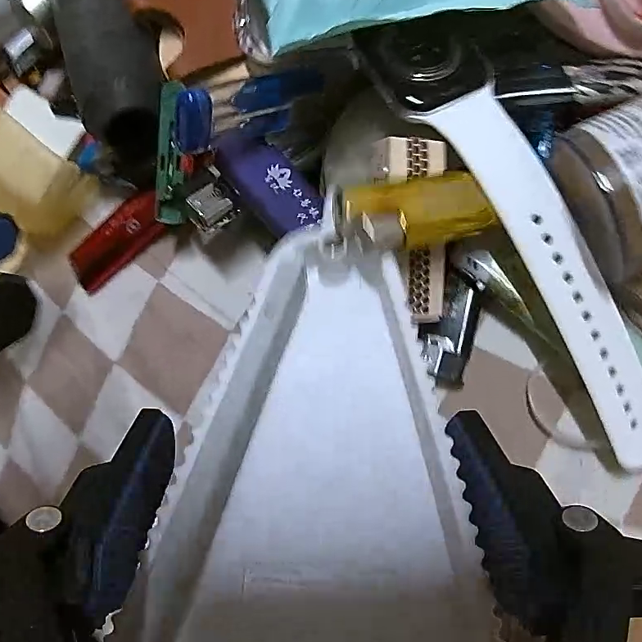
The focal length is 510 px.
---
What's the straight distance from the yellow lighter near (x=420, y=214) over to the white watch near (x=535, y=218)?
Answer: ~0.036 meters
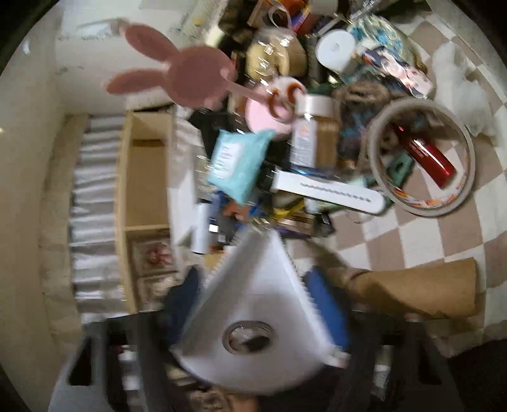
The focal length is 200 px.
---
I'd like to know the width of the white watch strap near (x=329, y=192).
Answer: ~0.022 meters
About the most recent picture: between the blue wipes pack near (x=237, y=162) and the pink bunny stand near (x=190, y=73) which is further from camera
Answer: the blue wipes pack
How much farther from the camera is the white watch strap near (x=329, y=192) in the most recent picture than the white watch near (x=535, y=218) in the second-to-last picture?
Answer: 0.043 meters
